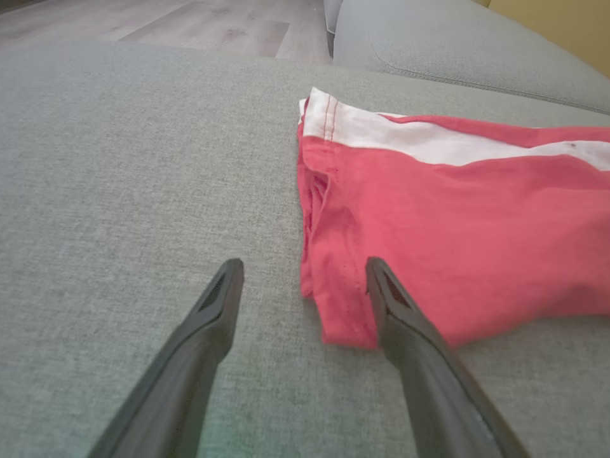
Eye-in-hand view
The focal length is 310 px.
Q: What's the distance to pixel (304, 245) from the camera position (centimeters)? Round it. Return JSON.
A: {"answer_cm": 14}
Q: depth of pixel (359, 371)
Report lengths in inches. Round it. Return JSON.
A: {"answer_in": 4}
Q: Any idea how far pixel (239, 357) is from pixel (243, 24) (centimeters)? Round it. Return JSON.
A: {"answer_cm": 221}
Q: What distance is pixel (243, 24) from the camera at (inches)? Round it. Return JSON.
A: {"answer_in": 74}
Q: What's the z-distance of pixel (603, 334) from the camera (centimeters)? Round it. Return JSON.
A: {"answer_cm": 13}
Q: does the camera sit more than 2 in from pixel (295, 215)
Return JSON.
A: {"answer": true}
